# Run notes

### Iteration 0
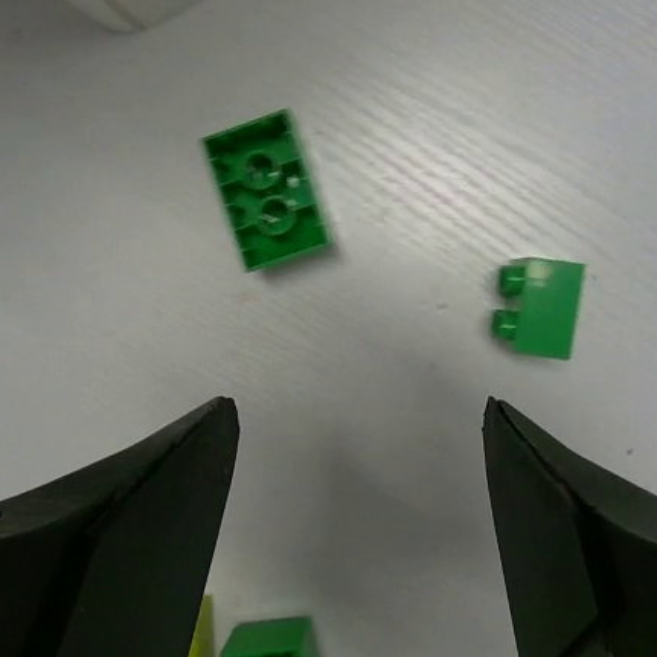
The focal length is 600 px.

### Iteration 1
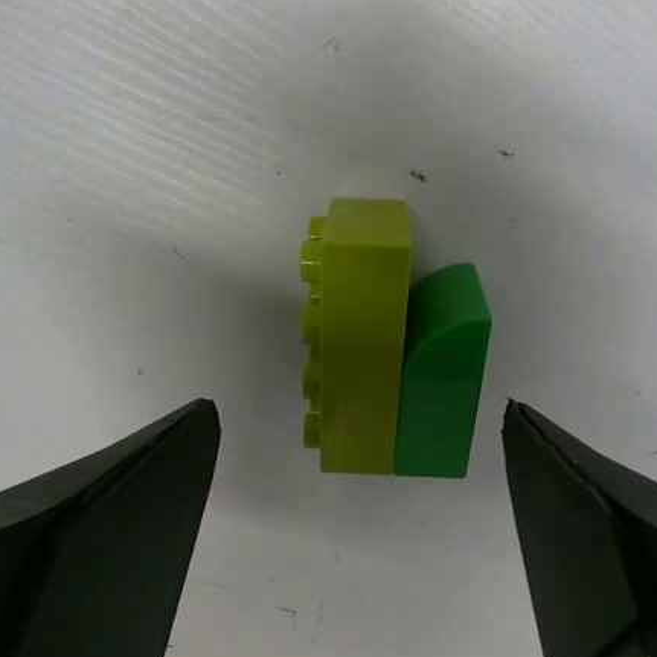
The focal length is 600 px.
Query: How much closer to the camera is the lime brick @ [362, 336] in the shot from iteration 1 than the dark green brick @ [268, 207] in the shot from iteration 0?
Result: 3 inches
